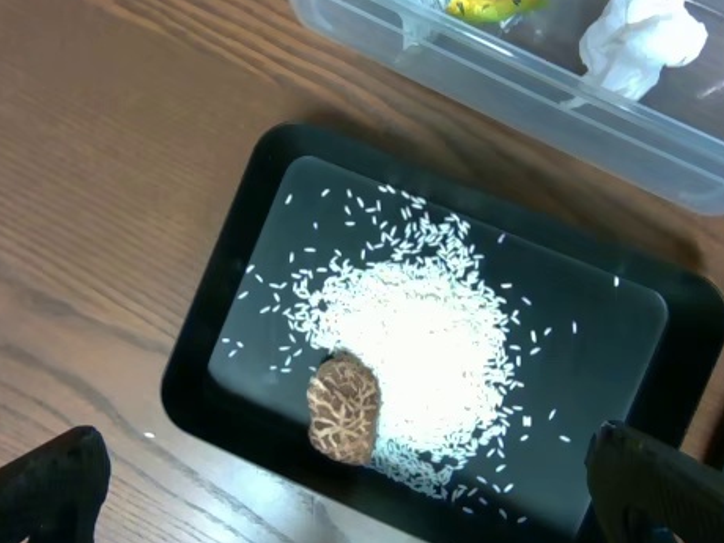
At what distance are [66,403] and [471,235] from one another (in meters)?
0.28

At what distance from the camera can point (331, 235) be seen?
0.32m

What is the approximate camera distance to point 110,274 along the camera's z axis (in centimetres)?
33.2

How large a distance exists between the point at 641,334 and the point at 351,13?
0.807 feet

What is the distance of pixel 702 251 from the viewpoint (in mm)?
308

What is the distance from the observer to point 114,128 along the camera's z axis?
33.5 cm

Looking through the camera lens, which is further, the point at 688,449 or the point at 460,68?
the point at 688,449

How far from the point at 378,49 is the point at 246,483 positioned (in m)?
0.28

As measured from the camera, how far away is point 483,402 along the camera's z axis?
1.019 feet

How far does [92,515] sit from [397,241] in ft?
0.81

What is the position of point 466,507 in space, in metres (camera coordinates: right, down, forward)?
(0.063, 0.143, 0.311)

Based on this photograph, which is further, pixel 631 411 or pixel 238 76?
pixel 238 76

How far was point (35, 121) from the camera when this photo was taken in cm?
33.8

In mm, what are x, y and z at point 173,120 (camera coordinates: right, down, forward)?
(-124, -99, 332)

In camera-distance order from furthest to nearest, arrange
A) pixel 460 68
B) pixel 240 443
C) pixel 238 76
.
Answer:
pixel 238 76, pixel 240 443, pixel 460 68

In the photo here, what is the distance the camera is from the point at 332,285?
1.044 ft

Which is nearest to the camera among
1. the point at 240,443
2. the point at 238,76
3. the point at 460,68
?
the point at 460,68

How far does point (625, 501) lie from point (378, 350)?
0.23 metres

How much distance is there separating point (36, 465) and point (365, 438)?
0.24 m

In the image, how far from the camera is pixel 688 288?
0.920 feet

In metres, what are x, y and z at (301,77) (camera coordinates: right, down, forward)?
(-0.039, -0.125, 0.327)

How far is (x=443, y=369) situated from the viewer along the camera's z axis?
312 millimetres
